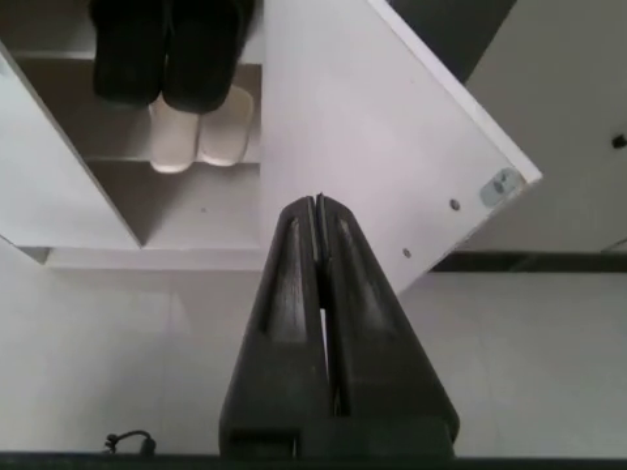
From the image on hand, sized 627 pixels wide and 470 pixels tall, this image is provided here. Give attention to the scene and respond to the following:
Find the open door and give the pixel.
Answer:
(378, 144)

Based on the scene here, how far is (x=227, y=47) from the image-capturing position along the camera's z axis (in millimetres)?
489

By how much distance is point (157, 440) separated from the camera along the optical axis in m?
0.831

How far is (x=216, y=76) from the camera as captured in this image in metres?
0.480

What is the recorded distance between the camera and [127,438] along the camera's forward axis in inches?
32.22

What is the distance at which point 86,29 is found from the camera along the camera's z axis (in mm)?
518

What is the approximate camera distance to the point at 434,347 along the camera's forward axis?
1016mm

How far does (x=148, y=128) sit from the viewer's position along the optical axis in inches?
26.49
